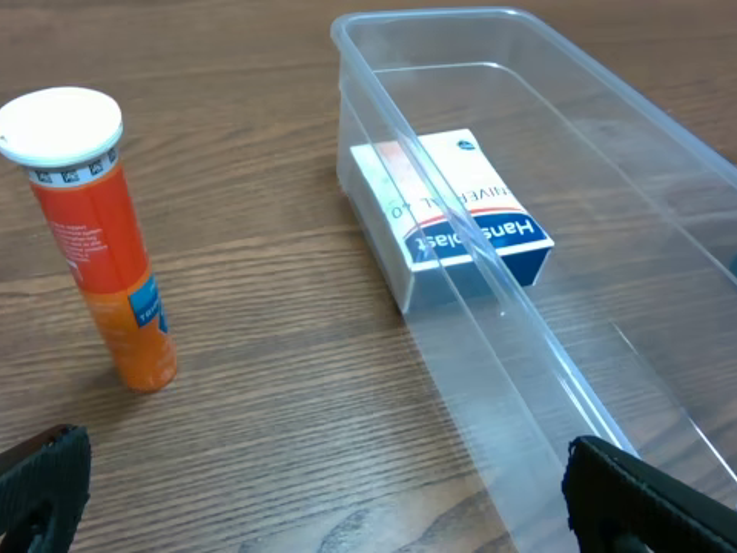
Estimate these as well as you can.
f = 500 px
With depth held fixed, what translation aligns the gripper with the container seen at (56, 129)?
Answer:
Go 7.2 centimeters to the left and 4.9 centimeters up.
Along the approach direction, how far is the container seen at (56, 129) past the fingertips?
Answer:
6.6 centimeters more.
